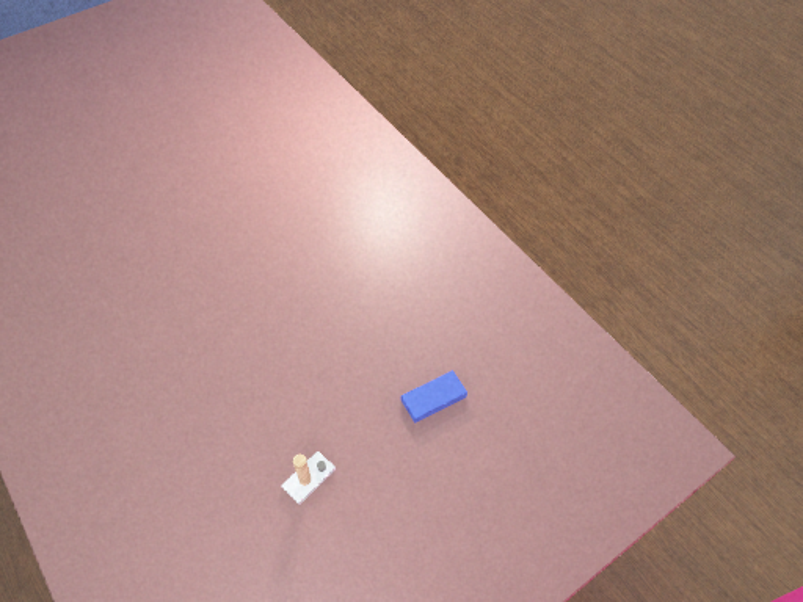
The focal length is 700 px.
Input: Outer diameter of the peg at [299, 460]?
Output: About 0.017 metres.
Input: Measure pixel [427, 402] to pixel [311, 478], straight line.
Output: About 0.199 metres.
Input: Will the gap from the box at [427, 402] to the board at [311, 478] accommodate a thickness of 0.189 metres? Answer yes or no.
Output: No.
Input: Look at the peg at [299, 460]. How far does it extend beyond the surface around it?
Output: About 0.070 metres.
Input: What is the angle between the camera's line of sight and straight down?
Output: About 34°.
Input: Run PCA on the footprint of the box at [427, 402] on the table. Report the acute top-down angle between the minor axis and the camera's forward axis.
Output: About 29°.
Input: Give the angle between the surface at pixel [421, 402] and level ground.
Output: About 0°.
